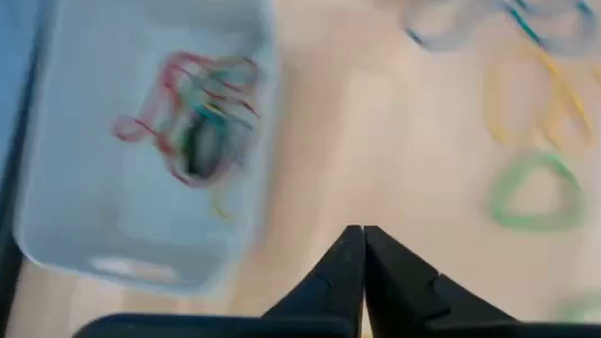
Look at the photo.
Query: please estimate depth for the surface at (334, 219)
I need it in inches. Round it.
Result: roughly 11 in
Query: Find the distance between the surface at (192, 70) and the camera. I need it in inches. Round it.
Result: roughly 12 in
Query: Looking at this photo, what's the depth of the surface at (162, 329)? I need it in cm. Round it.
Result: roughly 4 cm
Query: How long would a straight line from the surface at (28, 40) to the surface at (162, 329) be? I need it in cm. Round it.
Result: roughly 39 cm
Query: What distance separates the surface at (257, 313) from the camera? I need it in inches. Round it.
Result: roughly 11 in
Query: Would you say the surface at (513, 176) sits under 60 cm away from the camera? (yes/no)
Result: yes
